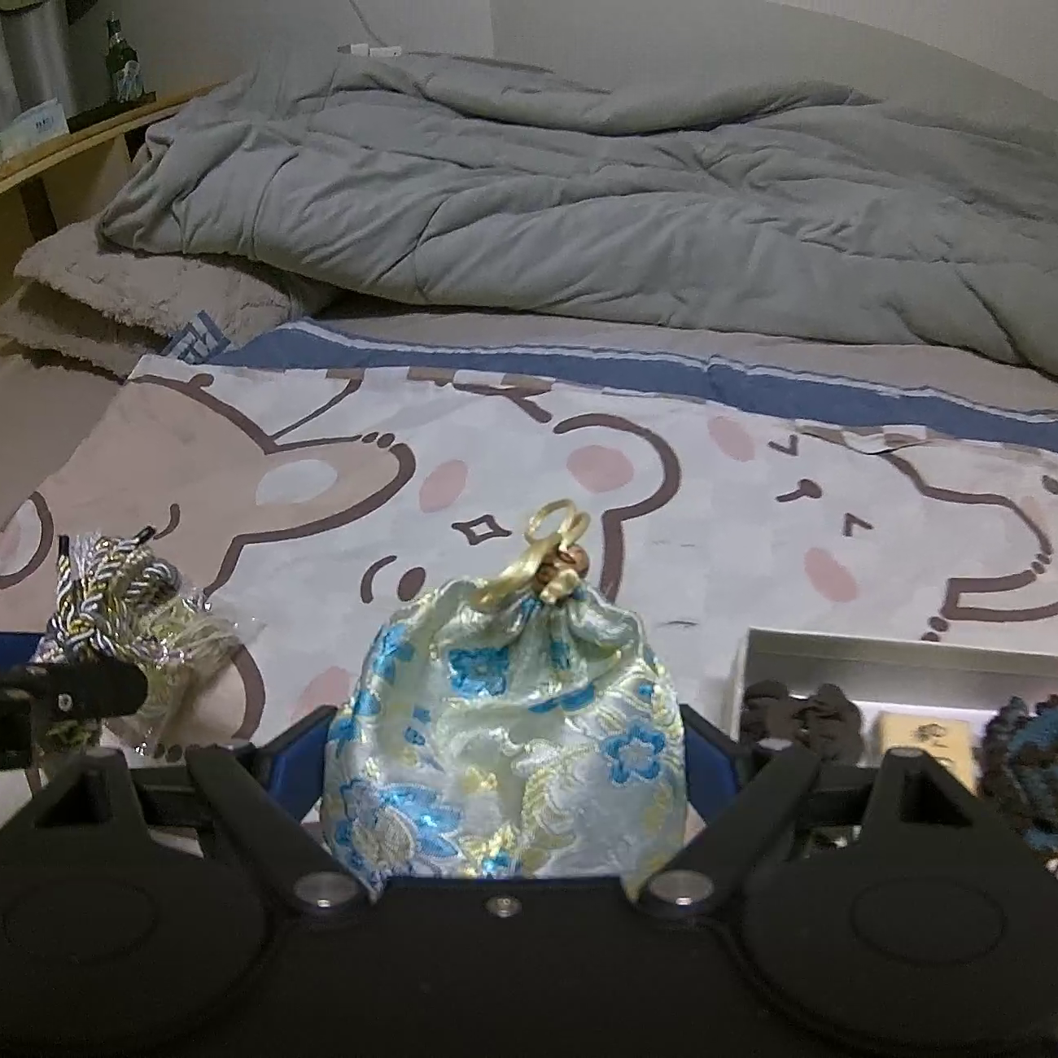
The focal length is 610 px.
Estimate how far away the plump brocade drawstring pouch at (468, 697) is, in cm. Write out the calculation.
Physical size ≈ 6.5 cm
Edge pixels: (352, 699), (675, 695)
Size in the image = √((675 − 352)² + (699 − 695)²) = 323 px
Depth = focal length × physical size ÷ size in the image = 610 × 6.5 ÷ 323 = 12.3 cm
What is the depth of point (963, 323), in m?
0.505
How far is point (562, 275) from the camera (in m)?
0.580
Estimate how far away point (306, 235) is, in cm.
56.1
